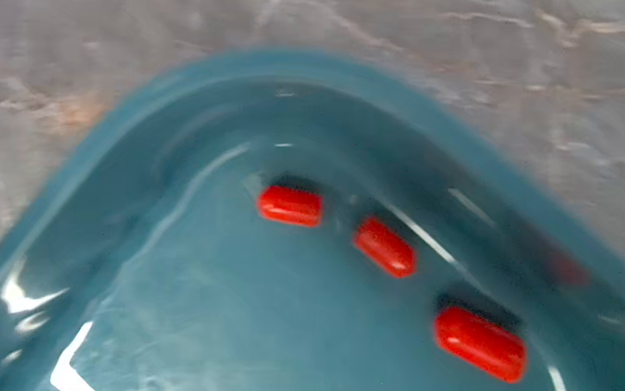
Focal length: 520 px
Q1. Give me the range from the camera to the point at x=167, y=318. (in cm) Reply in plain English.
A1. Estimated at 16.2 cm.

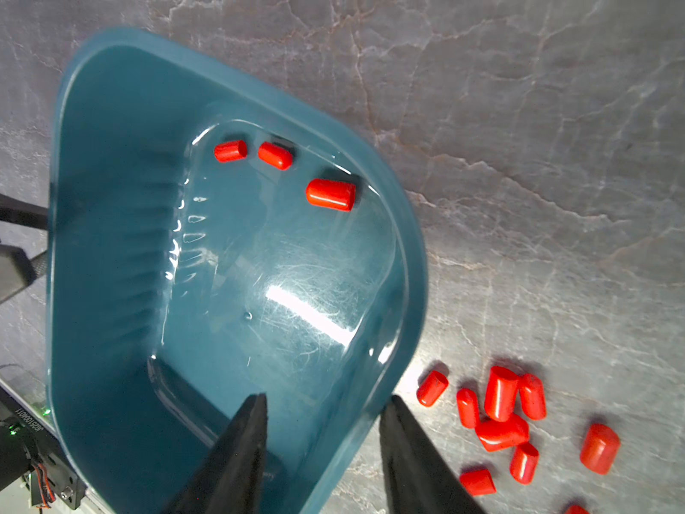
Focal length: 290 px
Q2. Give me the range from the camera to the point at x=68, y=157. (in cm) Reply in plain English.
A2. Estimated at 11.7 cm.

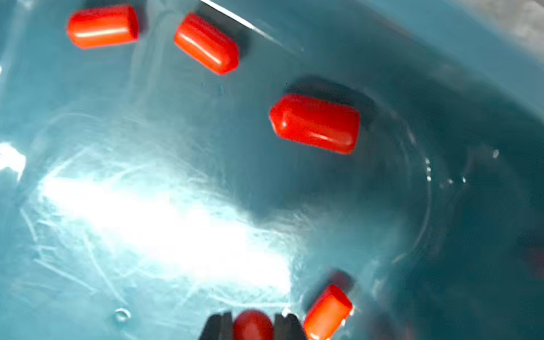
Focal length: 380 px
Q3. Give me the range from the camera to the point at x=168, y=26. (in cm) Reply in plain English.
A3. Estimated at 10.2 cm.

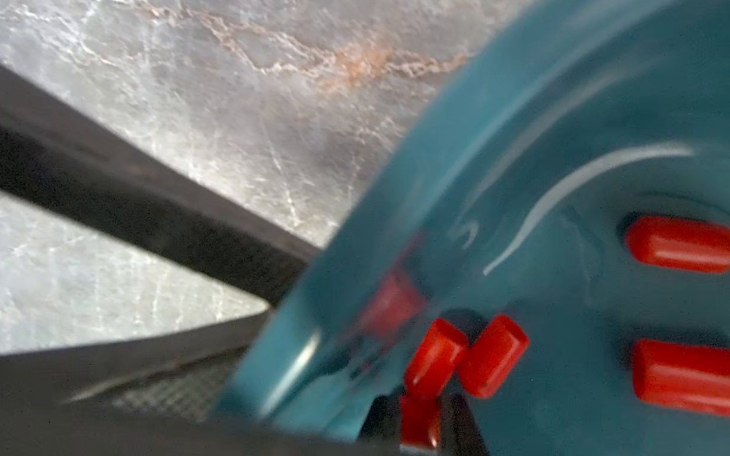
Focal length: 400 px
Q4. Give me the range from the camera to the point at x=613, y=282. (in cm) Reply in plain English.
A4. Estimated at 8.4 cm.

